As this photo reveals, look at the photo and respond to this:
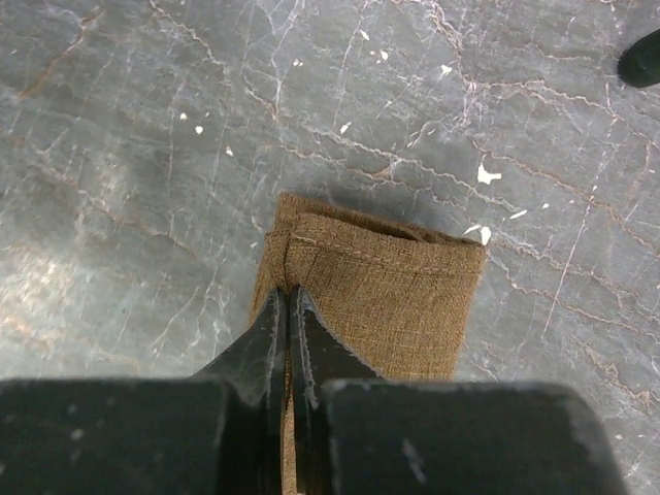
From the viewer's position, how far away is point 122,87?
0.511 ft

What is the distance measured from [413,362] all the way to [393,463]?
13.4 cm

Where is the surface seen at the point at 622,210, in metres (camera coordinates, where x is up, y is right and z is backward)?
(0.016, 0.130, -0.209)

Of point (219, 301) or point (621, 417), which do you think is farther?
point (621, 417)

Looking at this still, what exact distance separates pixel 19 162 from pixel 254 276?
9.5 cm

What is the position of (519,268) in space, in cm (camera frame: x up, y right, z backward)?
(-0.9, 8.2, -20.0)

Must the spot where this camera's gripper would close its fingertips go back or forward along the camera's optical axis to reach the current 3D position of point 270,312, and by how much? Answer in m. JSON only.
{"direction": "back", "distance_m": 0.031}

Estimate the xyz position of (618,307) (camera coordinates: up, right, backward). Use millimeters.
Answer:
(-28, 132, -214)

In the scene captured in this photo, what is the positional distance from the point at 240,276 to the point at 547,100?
148mm

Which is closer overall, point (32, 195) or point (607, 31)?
point (32, 195)

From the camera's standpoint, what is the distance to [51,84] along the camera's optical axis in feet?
0.493

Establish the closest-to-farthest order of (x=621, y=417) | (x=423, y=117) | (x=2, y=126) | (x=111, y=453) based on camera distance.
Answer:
(x=111, y=453), (x=2, y=126), (x=423, y=117), (x=621, y=417)

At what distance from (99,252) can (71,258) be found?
0.010 m

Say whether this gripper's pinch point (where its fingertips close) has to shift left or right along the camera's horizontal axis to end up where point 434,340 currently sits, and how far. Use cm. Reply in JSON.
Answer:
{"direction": "right", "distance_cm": 5.0}

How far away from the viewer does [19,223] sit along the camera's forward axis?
15.3cm

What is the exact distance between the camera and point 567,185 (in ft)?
0.660

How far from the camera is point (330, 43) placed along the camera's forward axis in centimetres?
17.1

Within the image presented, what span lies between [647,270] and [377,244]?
0.148m

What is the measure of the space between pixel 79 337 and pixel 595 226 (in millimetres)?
222

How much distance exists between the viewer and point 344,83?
17.4cm

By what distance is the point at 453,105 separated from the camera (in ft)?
0.608

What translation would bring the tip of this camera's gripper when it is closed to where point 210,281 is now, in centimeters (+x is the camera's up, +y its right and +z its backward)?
(0.4, -3.3, -2.2)

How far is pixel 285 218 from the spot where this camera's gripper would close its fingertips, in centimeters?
3.1

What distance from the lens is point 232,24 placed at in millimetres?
162

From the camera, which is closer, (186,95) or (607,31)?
(186,95)

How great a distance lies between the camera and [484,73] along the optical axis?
0.187 meters

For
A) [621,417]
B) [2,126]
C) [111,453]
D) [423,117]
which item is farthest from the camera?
[621,417]
